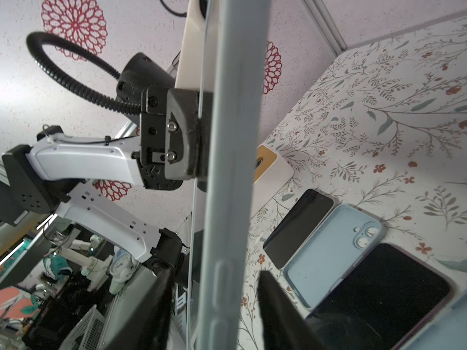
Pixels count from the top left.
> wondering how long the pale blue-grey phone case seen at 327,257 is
About 15.2 cm
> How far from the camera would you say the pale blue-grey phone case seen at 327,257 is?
About 29.3 cm
